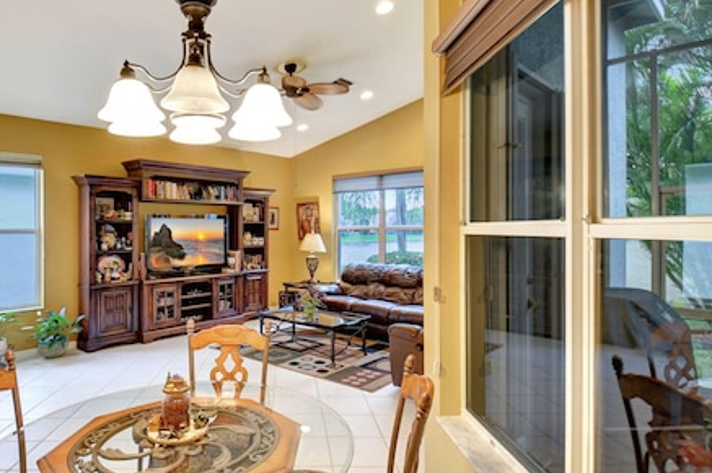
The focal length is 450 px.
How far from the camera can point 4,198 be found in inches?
178

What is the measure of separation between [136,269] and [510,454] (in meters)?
4.97

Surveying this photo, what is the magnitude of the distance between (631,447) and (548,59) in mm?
1262

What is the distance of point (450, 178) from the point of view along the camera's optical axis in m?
2.25

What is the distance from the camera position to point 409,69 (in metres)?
5.57

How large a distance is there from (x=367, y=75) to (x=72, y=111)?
11.2 feet

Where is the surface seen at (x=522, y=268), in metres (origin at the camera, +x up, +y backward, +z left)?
(-0.13, -1.89, -0.64)

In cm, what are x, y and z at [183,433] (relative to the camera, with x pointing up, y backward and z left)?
(-71, -153, 63)

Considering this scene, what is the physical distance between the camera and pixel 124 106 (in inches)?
70.8

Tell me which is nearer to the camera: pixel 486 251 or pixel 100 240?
pixel 486 251

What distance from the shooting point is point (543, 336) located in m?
1.73

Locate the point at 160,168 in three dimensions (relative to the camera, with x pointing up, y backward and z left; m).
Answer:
(0.89, -5.60, 2.58)

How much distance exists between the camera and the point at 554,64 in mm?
1661

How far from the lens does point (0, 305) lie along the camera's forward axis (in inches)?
177

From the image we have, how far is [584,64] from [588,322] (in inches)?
29.4

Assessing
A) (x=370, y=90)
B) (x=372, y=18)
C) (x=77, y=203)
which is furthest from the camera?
(x=370, y=90)

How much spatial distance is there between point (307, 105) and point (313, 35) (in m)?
0.62

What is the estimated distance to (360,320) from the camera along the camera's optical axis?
5240mm

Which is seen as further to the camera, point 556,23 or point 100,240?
point 100,240

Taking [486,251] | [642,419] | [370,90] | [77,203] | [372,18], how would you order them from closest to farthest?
[642,419] → [486,251] → [372,18] → [77,203] → [370,90]

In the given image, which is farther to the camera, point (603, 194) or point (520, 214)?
point (520, 214)

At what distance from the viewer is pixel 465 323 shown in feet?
7.31

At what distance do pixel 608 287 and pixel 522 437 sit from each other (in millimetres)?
777
